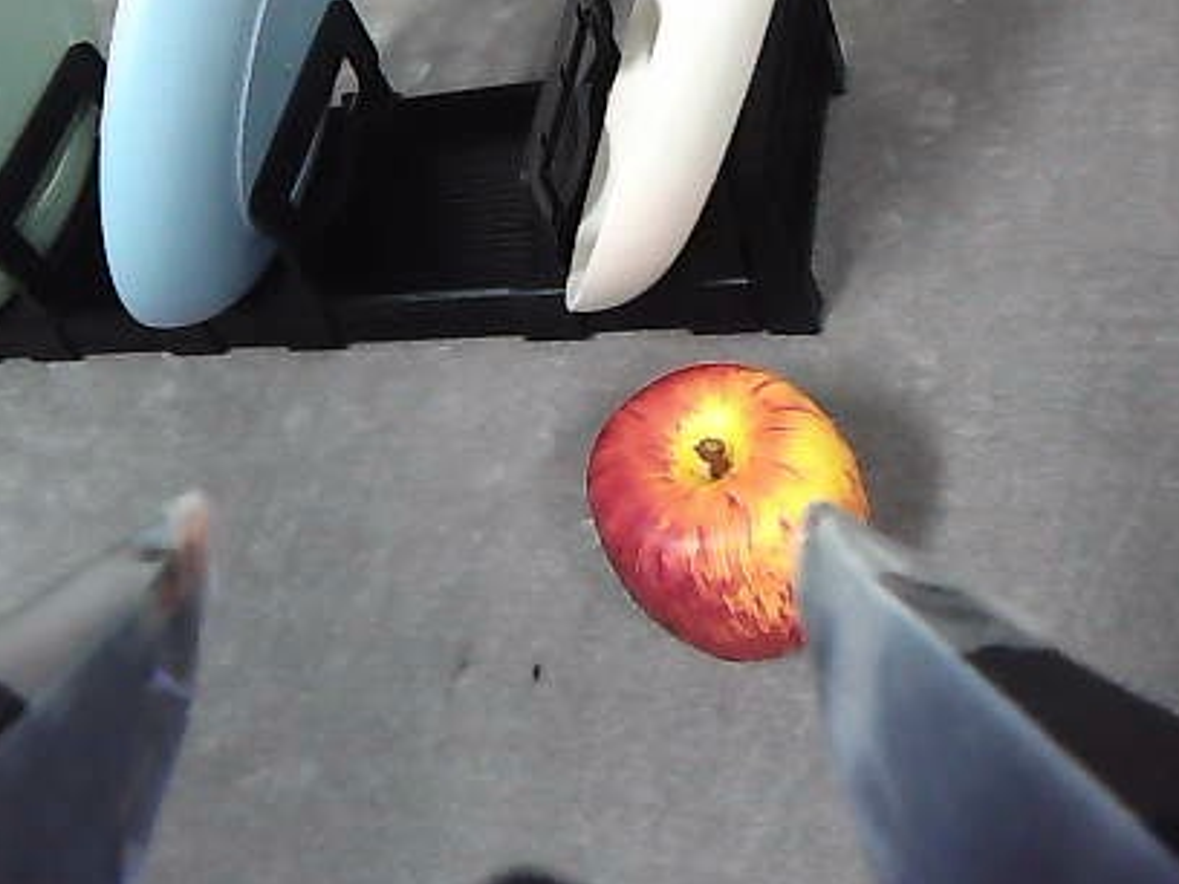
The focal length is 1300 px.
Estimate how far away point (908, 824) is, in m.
0.106
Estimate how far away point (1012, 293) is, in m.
0.395
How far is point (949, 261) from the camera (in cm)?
41.0
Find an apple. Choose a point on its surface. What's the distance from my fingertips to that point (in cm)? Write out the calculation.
Where the fingertips would meet: at (507, 542), depth: about 13.4 cm
Apple: at (706, 469), depth: about 32.9 cm
Forward = object depth - fingertip depth = 32.9 - 13.4 = 19.5 cm
Right of the fingertips: about 5.0 cm
Down from the fingertips: about 1.9 cm
Distance = sqrt(forward^2 + right^2 + down^2) = sqrt(19.5^2 + 5.0^2 + 1.9^2) = 20.2 cm
